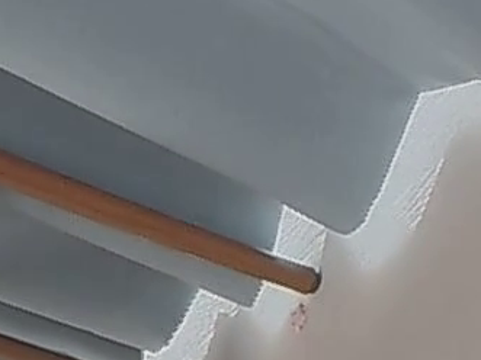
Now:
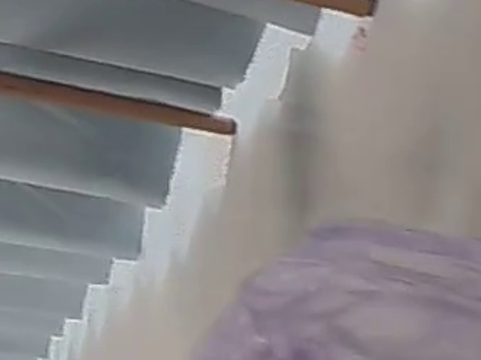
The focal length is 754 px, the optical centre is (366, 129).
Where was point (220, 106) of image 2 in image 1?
out of view
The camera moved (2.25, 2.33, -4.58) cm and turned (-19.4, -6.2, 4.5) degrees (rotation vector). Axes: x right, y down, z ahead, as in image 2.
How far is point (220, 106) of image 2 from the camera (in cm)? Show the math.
Match in image 1: out of view, so can't triangulate
Depth ≈ 98.6 cm
